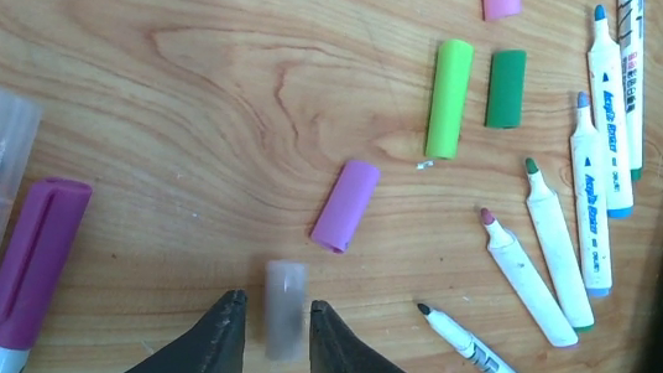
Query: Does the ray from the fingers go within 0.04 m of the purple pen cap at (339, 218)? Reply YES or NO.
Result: YES
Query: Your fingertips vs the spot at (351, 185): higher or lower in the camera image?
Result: In the camera image, the fingertips appear lower than the spot at (351, 185).
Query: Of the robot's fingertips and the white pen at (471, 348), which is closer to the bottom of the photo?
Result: The white pen at (471, 348) is closer to the bottom edge than the robot's fingertips.
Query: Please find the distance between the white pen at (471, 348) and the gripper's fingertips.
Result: Roughly 105 mm.
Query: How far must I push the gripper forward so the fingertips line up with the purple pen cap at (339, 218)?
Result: About 28 mm along the axis.
